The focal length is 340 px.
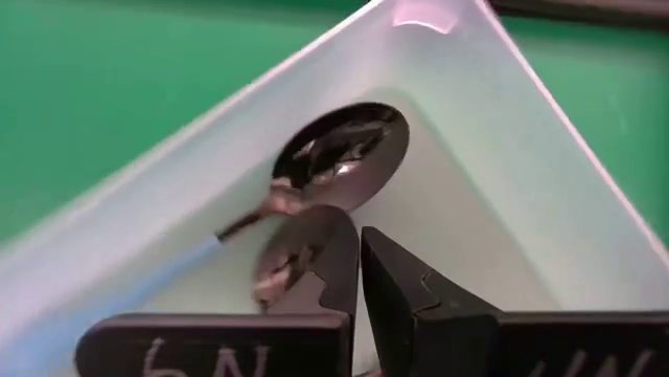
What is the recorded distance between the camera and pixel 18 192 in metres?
0.162

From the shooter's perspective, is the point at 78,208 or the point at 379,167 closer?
the point at 379,167

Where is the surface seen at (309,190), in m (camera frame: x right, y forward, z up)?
(-0.009, 0.131, -0.001)

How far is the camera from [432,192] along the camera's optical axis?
0.158 meters

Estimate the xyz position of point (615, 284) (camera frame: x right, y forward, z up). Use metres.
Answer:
(0.126, 0.151, -0.043)

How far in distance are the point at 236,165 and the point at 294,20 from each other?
0.078 m

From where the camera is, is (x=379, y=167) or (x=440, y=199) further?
(x=440, y=199)

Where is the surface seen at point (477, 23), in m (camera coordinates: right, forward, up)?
(0.070, 0.163, 0.079)

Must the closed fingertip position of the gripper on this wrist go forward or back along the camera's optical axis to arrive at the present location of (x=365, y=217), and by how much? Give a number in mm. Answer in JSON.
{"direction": "forward", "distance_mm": 48}

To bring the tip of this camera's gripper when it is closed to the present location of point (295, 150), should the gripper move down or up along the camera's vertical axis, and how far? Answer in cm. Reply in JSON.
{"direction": "up", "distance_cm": 3.3}

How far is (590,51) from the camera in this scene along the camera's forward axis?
0.556 ft

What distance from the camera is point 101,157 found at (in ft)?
0.536

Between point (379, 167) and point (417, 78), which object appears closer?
point (379, 167)

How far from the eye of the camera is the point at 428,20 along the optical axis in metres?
0.164

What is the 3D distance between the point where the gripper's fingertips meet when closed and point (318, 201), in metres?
0.030

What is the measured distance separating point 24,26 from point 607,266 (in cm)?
29.8

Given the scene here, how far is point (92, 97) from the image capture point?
0.165m

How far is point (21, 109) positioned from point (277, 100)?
125mm

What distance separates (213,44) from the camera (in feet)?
0.549

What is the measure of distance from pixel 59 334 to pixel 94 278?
0.029 meters

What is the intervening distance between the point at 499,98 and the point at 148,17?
0.175m

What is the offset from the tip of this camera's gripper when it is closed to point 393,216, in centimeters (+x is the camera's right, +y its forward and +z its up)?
(1.8, 4.8, 0.5)

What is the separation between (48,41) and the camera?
0.546ft

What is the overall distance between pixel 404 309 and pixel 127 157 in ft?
0.504

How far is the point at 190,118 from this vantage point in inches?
6.49
